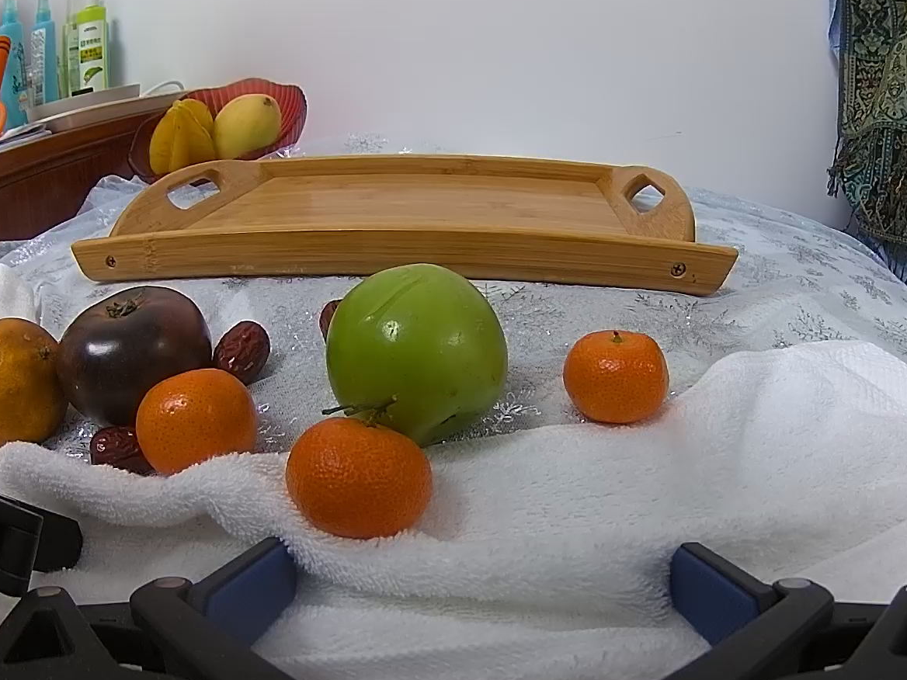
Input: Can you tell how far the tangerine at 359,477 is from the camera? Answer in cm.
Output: 13.9 centimetres
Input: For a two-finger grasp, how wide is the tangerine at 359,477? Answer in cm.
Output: 3.9 centimetres
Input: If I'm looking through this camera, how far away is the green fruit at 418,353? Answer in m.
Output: 0.157 metres
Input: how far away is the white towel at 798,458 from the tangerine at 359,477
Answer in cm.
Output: 14.1 centimetres
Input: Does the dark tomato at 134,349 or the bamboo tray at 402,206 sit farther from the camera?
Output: the bamboo tray
